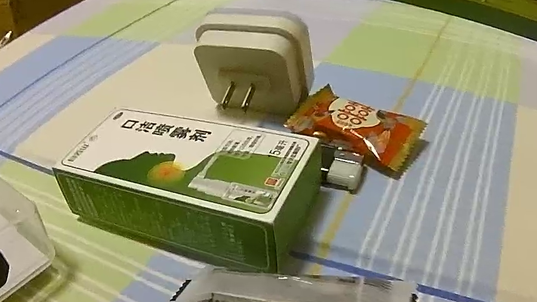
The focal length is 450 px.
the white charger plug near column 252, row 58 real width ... 2.6 inches
